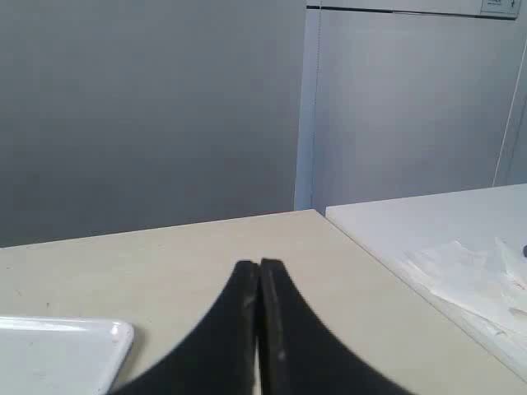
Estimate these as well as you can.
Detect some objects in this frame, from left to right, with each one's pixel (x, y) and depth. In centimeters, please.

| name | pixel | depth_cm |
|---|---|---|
| white tray | [39, 355] | 41.0 |
| clear plastic bag | [492, 285] | 51.7 |

